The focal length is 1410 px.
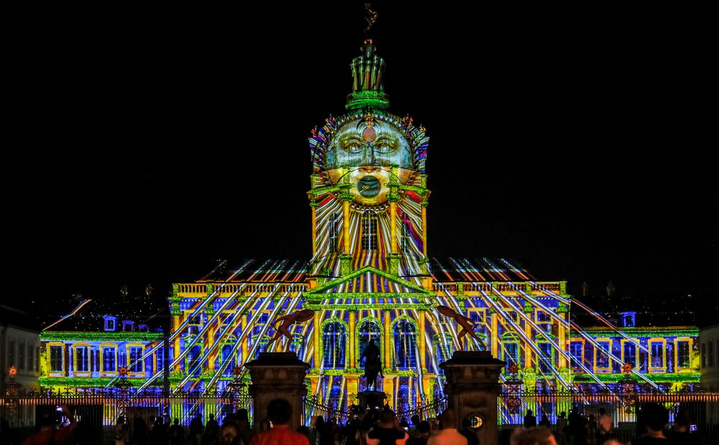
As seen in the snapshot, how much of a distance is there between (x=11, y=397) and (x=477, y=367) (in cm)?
1311

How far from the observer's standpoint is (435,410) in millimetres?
44375

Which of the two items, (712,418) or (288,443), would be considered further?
(712,418)

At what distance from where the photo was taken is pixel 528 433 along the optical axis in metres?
15.7

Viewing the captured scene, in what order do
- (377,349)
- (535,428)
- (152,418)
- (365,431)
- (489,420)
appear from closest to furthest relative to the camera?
(535,428) → (365,431) → (489,420) → (152,418) → (377,349)

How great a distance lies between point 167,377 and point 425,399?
65.7ft

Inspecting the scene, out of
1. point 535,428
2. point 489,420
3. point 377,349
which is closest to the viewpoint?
point 535,428

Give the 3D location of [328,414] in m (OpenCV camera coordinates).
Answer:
(-0.99, 6.21, 45.59)

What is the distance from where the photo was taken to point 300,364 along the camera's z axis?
35375 millimetres

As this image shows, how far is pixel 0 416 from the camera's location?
5512cm

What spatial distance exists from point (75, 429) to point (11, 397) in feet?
34.5

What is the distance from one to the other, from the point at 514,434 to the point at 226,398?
25.5 m

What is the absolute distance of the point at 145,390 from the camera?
7212 cm

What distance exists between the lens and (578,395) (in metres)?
41.5

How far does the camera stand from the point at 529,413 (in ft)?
121

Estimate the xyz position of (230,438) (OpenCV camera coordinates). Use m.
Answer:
(-2.11, 3.54, 23.08)

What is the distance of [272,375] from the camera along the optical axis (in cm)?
3538

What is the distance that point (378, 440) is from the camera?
24000mm

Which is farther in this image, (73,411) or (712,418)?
(712,418)

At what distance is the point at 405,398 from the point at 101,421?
3911 cm

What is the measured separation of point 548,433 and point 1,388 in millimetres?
63156

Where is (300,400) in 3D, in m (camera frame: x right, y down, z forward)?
(-1.50, 4.50, 35.72)
